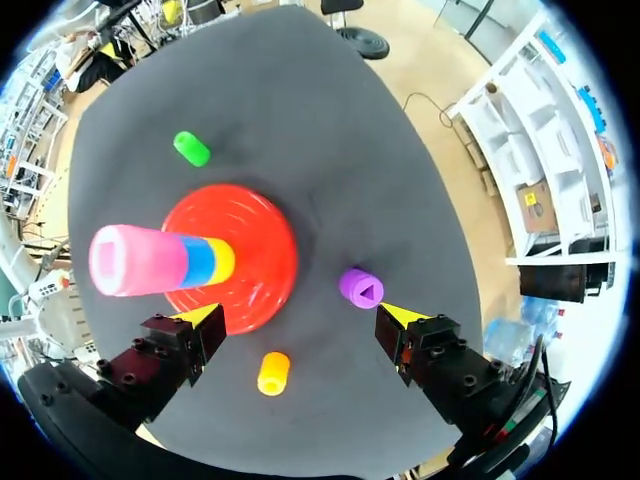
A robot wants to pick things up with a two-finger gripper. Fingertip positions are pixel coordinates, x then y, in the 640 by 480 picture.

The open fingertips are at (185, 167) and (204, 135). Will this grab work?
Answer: Yes

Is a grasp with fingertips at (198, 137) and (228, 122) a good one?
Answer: No

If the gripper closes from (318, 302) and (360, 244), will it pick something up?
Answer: No

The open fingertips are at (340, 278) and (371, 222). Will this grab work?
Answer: No

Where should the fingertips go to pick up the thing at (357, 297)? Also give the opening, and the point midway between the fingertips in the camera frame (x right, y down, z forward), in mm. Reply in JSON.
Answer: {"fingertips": [[344, 308], [372, 265]], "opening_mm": 52, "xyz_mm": [52, 55, 208]}

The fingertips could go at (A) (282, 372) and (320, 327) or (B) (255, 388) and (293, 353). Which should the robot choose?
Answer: B

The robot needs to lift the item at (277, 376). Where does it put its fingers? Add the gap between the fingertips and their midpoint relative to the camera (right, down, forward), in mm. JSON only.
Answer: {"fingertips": [[252, 365], [296, 376]], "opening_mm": 51, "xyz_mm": [-38, 154, 197]}

